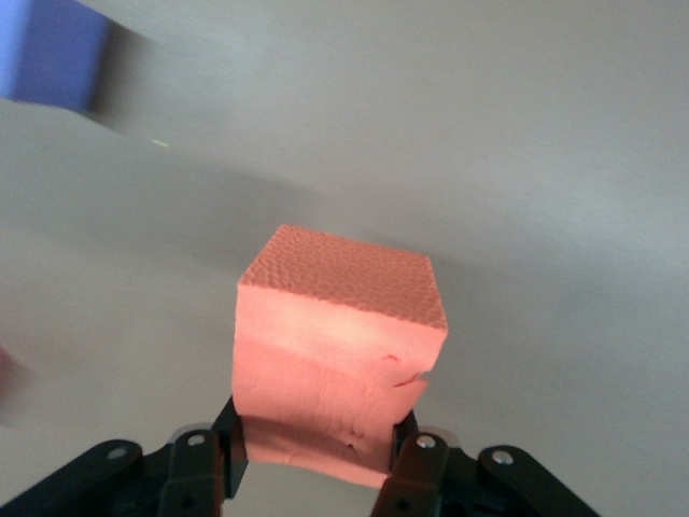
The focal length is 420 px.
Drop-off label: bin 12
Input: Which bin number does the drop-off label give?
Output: Bin 12
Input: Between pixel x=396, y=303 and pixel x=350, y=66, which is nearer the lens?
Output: Pixel x=396, y=303 is nearer.
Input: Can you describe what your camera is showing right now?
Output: My black gripper is holding a worn, salmon-pink foam-like block over a plain grey surface, with part of a blue block at the upper left and a bit of something reddish at the left edge.
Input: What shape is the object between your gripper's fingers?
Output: Roughly a cube, with a torn edge
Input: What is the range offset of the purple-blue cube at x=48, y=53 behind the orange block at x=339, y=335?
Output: About 10.7 cm further away.
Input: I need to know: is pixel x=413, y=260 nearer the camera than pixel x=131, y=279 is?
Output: Yes
